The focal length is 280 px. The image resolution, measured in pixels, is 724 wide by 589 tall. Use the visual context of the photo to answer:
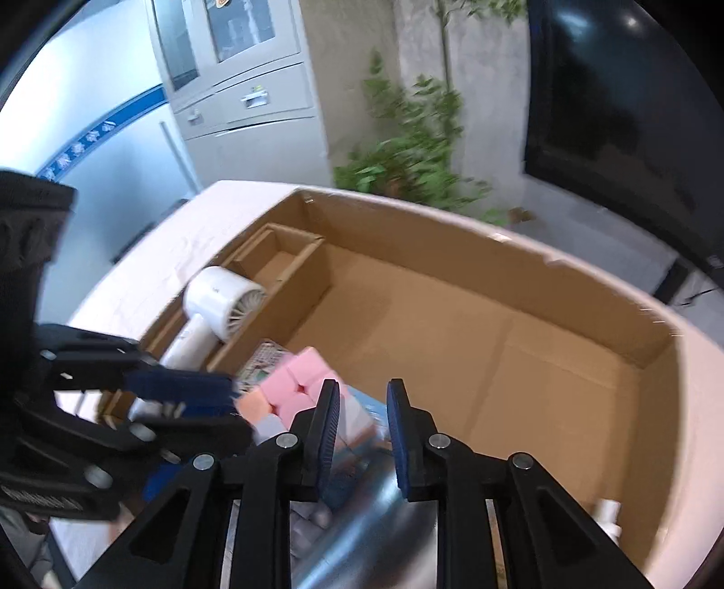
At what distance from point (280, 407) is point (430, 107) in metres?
0.874

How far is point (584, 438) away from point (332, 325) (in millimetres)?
264

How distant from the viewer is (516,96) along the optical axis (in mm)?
510

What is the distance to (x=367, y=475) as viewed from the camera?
0.485ft

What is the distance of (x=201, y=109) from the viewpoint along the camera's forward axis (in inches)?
26.47

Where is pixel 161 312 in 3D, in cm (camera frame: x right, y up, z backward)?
(-18.5, 0.0, -20.7)

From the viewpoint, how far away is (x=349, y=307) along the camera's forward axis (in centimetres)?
28.3

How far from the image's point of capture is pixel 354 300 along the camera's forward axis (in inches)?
11.34

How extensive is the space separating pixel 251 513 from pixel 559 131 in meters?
0.640

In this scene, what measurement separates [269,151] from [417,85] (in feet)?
1.611

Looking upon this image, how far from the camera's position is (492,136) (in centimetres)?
64.6

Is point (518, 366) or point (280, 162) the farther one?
point (280, 162)

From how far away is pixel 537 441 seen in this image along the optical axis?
0.581ft

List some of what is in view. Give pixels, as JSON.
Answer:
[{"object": "silver sheet", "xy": [362, 521]}]

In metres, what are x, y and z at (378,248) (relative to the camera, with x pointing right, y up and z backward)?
(0.017, 0.070, -0.300)

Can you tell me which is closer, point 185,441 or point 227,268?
point 185,441

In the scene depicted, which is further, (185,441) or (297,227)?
(297,227)

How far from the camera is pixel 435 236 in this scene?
247 millimetres
